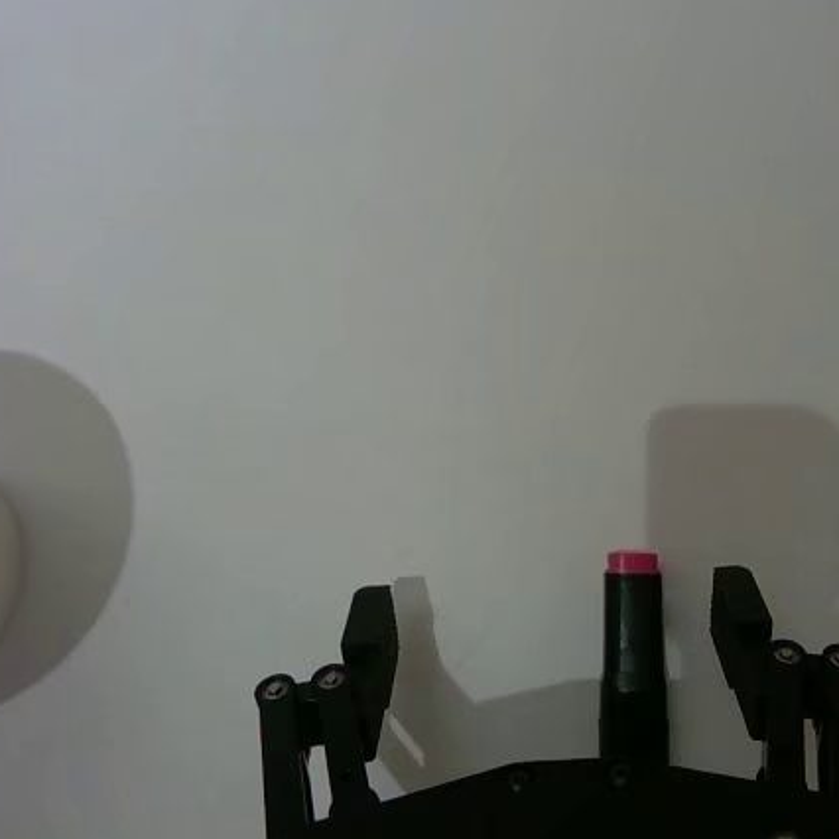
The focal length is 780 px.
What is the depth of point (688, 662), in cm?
20.0
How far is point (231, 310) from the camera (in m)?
0.23
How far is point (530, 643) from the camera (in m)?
0.20
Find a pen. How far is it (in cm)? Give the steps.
Position in the image: (633, 656)
Edges: (603, 659), (664, 659)
Size in pixels = 664 − 603 = 61 px
True size ≈ 1.5 cm
Depth = focal length × true size ÷ size in pixels = 780 × 1.5 ÷ 61 = 19.2 cm
